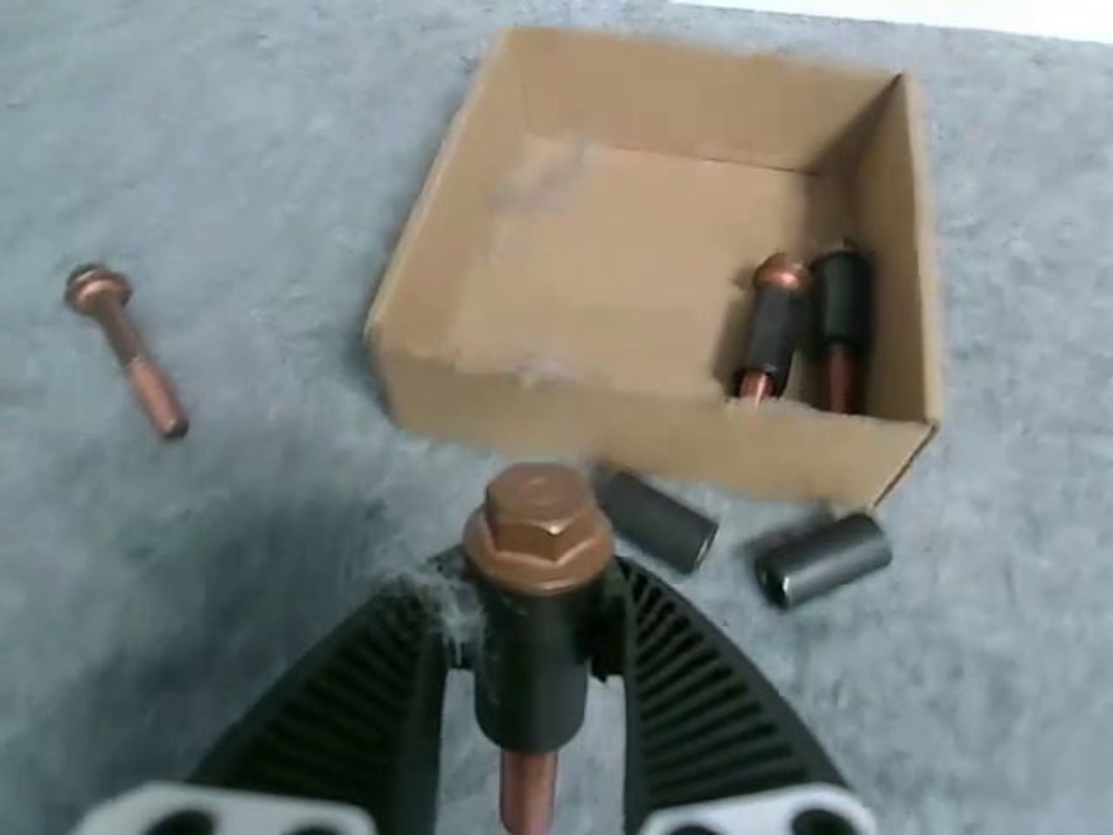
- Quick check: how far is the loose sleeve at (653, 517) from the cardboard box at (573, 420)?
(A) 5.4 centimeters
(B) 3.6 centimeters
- B
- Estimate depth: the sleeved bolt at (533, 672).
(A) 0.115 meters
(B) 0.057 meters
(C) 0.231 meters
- A
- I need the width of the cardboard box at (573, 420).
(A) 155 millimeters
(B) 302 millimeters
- A
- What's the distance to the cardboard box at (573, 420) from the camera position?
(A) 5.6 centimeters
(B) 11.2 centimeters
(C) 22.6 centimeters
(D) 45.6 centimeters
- C
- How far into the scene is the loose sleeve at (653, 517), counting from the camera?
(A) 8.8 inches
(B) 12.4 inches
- A
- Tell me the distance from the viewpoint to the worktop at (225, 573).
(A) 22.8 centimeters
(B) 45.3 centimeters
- A
